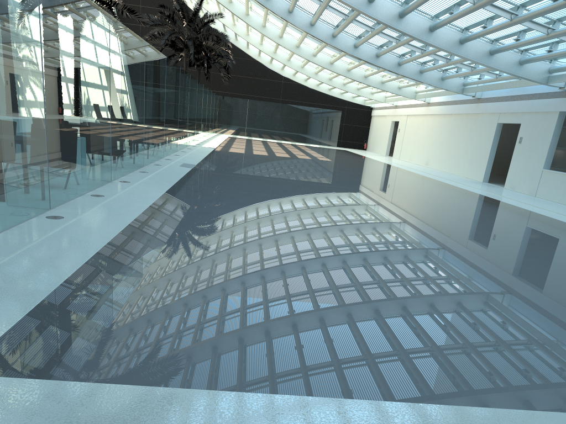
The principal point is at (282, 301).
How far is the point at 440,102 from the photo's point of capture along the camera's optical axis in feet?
79.6

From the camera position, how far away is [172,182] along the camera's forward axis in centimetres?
974

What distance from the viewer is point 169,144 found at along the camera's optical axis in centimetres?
1486

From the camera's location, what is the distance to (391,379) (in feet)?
9.63

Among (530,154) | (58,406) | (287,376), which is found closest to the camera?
(58,406)

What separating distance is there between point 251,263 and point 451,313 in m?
2.00

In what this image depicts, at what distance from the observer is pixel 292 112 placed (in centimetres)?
3609

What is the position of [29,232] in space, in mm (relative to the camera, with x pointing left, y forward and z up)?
(2593, 4919, 704)

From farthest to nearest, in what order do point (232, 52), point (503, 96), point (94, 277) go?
point (232, 52), point (503, 96), point (94, 277)

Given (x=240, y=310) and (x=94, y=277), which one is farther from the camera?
(x=94, y=277)

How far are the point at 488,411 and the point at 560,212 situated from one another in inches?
460

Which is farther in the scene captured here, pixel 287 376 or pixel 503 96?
pixel 503 96

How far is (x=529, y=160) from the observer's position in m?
16.3

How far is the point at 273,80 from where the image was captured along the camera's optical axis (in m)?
36.4

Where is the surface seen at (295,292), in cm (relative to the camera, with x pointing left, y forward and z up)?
(-11, 426, 8)

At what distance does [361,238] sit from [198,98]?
17.8 meters

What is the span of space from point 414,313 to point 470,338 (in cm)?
53

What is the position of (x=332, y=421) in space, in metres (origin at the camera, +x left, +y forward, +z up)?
(-0.25, 2.42, -0.60)

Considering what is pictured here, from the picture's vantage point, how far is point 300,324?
3.58 metres

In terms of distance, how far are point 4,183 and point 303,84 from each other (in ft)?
115

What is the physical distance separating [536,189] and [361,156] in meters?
14.9

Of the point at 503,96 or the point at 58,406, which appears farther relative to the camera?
the point at 503,96

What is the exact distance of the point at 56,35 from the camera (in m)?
5.75
